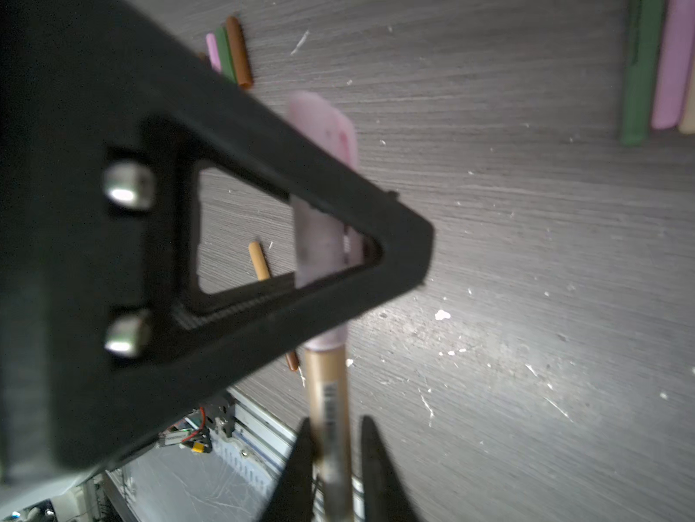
The estimated depth of the spot at x=281, y=493 from the camera is 6.0 cm.
The camera sees the spot at x=584, y=373 at a depth of 18.2 cm.
The camera is separated from the spot at x=279, y=67 by 27.0 cm.
The spot at x=538, y=479 appears at a camera distance of 20.8 cm.
From the viewpoint of this photo, the spot at x=670, y=149 is 14.7 cm away.
The distance between the camera and the spot at x=523, y=482 comes out to 21.4 cm.
